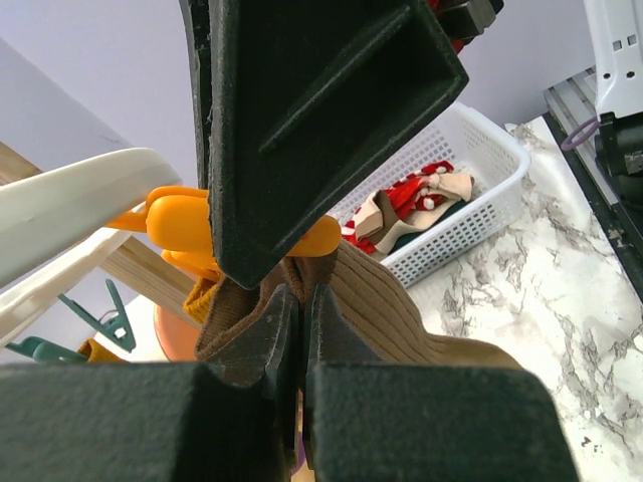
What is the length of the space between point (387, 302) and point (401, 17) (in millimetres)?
125

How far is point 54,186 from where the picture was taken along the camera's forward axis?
9.0 cm

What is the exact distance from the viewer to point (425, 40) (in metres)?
0.093

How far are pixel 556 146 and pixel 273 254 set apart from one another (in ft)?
2.128

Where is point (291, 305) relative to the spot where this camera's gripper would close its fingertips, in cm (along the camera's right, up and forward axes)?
(-0.3, 0.1, -3.1)

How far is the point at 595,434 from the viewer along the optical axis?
1.217 ft

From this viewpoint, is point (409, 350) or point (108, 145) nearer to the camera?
point (409, 350)

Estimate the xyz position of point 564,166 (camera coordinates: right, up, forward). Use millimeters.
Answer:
(356, 119, 580)

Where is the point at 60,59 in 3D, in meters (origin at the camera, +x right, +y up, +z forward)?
(-0.484, 0.341, 0.713)

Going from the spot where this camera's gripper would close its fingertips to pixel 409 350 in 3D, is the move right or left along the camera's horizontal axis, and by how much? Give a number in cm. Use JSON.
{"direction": "right", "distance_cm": 4.8}

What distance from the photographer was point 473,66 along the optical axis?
66.7 cm

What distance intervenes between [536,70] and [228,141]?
2.427ft

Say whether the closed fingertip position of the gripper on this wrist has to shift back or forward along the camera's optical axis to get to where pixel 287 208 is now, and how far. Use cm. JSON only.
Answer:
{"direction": "back", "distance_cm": 4.3}

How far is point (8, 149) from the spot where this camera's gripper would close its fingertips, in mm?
286

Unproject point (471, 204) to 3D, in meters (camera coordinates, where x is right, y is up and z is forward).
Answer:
(0.188, 0.053, 0.504)

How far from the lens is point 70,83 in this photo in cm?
74.7

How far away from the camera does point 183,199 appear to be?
0.347 ft

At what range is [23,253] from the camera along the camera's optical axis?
0.081 metres

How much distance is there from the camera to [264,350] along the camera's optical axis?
3.34 inches

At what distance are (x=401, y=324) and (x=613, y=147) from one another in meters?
0.352

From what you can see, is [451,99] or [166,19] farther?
[166,19]

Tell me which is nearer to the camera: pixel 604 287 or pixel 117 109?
pixel 604 287

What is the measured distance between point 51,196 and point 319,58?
7.0 cm

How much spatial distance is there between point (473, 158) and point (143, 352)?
1.969 ft

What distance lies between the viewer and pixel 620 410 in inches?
14.61

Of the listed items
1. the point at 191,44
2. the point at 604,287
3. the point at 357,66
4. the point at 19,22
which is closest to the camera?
the point at 357,66

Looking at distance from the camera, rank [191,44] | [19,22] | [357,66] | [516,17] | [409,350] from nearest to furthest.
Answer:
[357,66] < [191,44] < [409,350] < [516,17] < [19,22]
